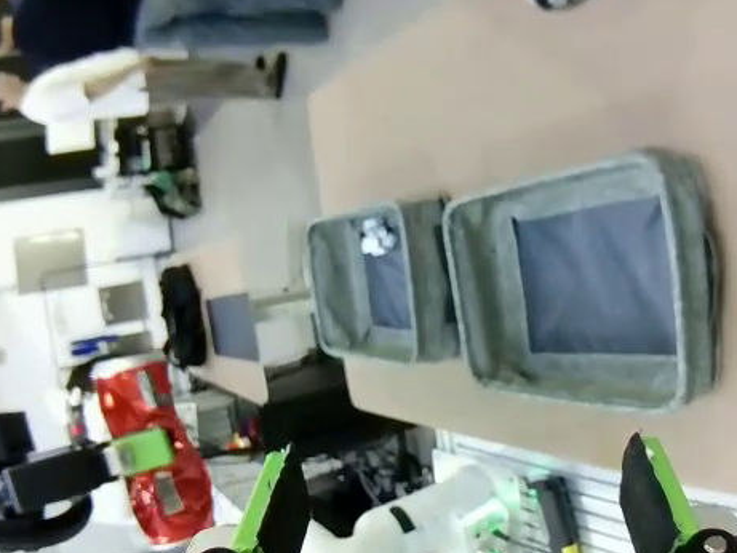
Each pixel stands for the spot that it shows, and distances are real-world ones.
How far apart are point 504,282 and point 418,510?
45.5 centimetres

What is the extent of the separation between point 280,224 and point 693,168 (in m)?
3.273

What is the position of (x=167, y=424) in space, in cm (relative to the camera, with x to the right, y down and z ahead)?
(-12.5, 8.9, 34.1)

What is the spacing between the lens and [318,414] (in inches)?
79.72

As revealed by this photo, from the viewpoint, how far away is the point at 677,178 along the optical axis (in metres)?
0.438

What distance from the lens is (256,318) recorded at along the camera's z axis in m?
2.055

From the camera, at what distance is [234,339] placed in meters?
2.114

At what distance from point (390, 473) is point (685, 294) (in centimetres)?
235.6

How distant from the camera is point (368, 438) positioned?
2137 mm

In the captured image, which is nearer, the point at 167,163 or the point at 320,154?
the point at 320,154

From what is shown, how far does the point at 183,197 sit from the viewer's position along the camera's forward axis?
16.828 ft

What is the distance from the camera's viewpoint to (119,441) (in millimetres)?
325

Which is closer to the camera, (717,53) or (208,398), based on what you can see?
(717,53)

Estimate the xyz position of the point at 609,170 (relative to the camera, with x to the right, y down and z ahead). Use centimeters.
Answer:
(21.4, -9.7, 49.1)

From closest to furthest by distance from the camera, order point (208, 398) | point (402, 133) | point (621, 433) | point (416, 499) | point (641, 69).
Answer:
point (641, 69), point (621, 433), point (402, 133), point (416, 499), point (208, 398)

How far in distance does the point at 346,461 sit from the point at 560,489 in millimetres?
2051

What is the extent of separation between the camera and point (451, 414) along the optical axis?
2.743 feet

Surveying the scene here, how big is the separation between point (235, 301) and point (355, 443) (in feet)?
2.203

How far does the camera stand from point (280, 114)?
344.0cm

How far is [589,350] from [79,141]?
5.026m

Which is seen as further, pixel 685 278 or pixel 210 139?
pixel 210 139

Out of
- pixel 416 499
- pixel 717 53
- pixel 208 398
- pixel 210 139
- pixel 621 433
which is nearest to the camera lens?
pixel 717 53

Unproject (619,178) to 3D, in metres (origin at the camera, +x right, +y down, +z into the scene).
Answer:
(0.242, -0.098, 0.531)
